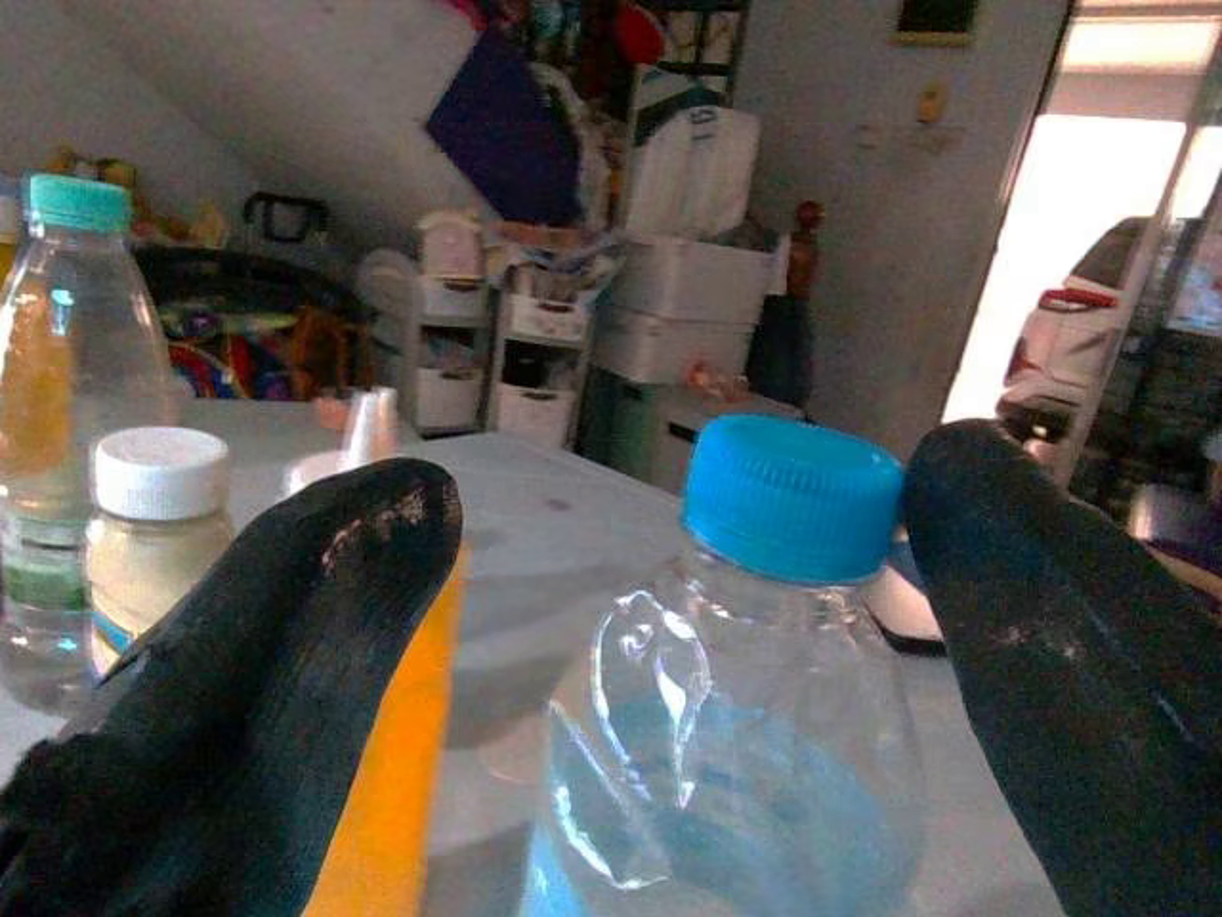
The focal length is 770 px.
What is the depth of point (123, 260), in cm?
29.4
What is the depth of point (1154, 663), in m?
0.059
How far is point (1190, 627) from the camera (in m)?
0.060
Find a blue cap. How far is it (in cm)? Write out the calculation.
Pixel: (791, 501)
Opposite edges: (686, 472), (892, 530)
Apparent span = √((892 - 686)² + (530 - 472)²) = 214 px
True span ≈ 2.8 cm
Distance = focal length × true span / apparent span = 770 × 2.8 / 214 = 10.1 cm
